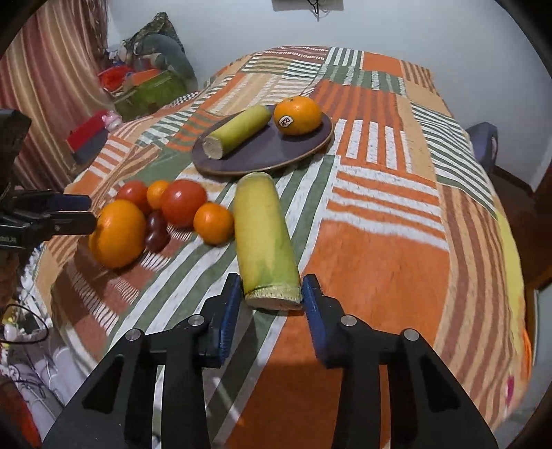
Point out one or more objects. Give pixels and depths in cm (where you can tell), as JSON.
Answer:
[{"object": "purple plate", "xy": [273, 152], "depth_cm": 24.5}, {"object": "curtain", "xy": [52, 69]}, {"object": "stickered orange", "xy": [297, 115], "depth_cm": 22.8}]

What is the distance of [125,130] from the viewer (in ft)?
1.213

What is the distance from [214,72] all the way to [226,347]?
1716 mm

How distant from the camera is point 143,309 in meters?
0.125

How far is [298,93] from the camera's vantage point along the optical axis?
0.361m

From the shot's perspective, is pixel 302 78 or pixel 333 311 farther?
pixel 302 78

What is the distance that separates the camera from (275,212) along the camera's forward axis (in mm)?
138

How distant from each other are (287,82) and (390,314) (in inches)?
19.04

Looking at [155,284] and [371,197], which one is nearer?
[155,284]

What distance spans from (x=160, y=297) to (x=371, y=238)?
0.161 m

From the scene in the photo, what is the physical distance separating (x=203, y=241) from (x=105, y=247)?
9.1 centimetres

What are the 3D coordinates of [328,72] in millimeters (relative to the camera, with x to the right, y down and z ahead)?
(145, -385, 406)

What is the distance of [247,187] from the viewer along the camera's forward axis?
0.535 ft

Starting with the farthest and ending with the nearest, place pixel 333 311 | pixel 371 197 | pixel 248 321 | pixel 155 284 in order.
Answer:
pixel 371 197, pixel 155 284, pixel 248 321, pixel 333 311

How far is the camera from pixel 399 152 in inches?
8.43

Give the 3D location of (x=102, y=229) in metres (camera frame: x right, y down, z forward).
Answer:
(-0.146, 0.000, 0.145)

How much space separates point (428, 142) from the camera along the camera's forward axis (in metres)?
0.224

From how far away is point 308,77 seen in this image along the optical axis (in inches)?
15.77
